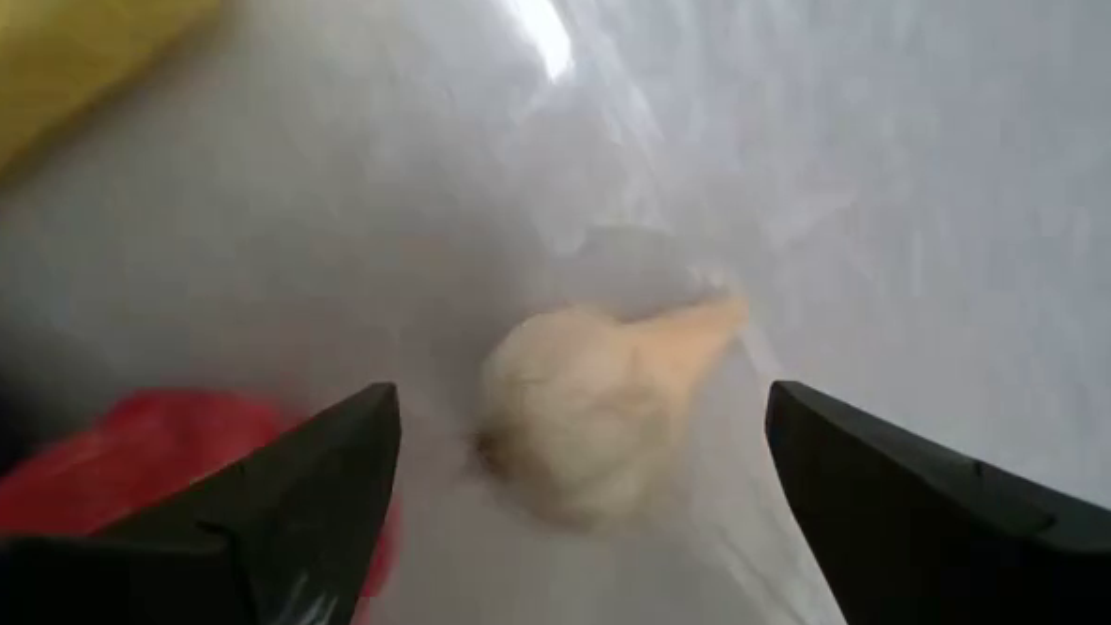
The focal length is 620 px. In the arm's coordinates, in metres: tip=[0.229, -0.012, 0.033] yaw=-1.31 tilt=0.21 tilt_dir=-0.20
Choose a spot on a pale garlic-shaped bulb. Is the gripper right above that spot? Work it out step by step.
Pale garlic-shaped bulb: at (599, 402)
Where the gripper would land: (548, 353)
Gap right in the image ≈ 0.013 m
Gap up in the image ≈ -0.013 m
Image right, in the arm's axes = (cos(yaw), sin(yaw)) = (cos(-1.31), sin(-1.31)) = (0.258, -0.966)
Image up, in the arm's axes = (-sin(yaw), cos(yaw)) = (0.966, 0.258)
Move = gap right · image right + gap up · image up = 0.013 · (0.258, -0.966) + (-0.013) · (0.966, 0.258) = (-0.009, -0.016) m
Goal = tip + move = (0.229, -0.012) + (-0.009, -0.016) = (0.220, -0.028) m
Distance to move = √((-0.009)² + (-0.016)²) = 0.018 m
Lined up (within 0.02 m)? 0.018 < 0.02, so yes
